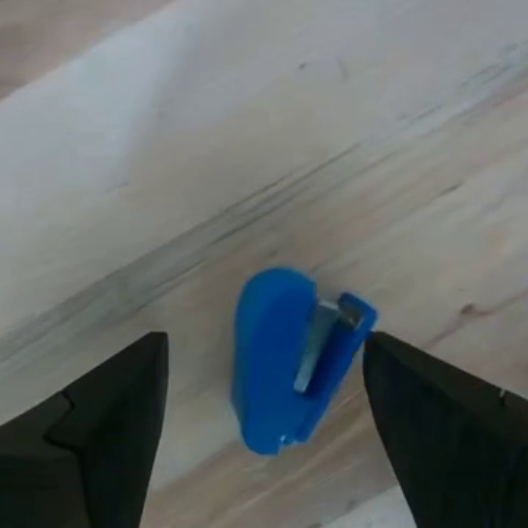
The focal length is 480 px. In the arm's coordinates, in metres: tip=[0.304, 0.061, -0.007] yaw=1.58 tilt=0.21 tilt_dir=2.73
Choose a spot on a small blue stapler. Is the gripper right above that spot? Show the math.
Small blue stapler: at (285, 360)
Where the gripper would land: (270, 351)
Error right in the image ≈ 0.003 m
Error up in the image ≈ -0.001 m
Image right, in the arm's axes = (cos(yaw), sin(yaw)) = (cos(1.58), sin(1.58)) = (-0.009, 1.000)
Image up, in the arm's axes = (-sin(yaw), cos(yaw)) = (-1.000, -0.009)
Move = error right · image right + error up · image up = 0.003 · (-0.009, 1.000) + (-0.001) · (-1.000, -0.009) = (0.001, 0.003) m
New position = tip + move = (0.304, 0.061) + (0.001, 0.003) = (0.305, 0.064) m
Length of the move = √(0.001² + 0.003²) = 0.003 m
Lined up (within 0.02 m)? 0.003 < 0.02, so yes
